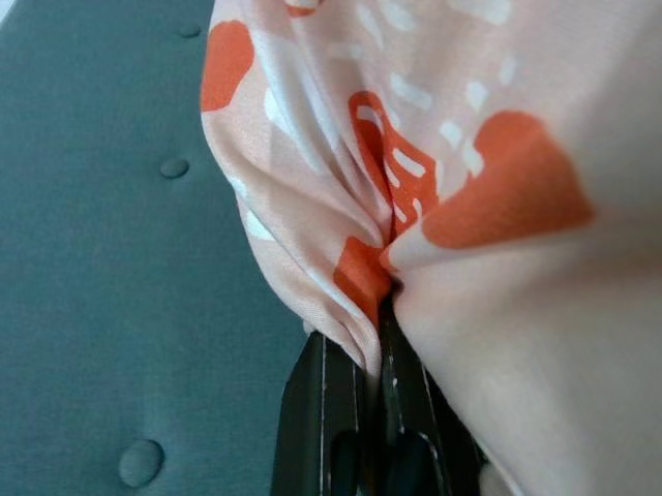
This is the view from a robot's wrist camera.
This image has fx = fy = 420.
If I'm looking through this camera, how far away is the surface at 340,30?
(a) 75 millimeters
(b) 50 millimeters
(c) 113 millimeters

(a) 75 millimeters

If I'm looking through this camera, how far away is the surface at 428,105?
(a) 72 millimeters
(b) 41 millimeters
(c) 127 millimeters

(a) 72 millimeters

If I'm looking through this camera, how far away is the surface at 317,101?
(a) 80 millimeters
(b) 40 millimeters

(a) 80 millimeters

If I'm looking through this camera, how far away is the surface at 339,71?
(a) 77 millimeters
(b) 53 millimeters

(a) 77 millimeters

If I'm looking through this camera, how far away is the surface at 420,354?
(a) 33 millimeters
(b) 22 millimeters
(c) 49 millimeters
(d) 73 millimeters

(d) 73 millimeters

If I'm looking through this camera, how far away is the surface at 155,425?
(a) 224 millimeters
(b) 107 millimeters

(a) 224 millimeters

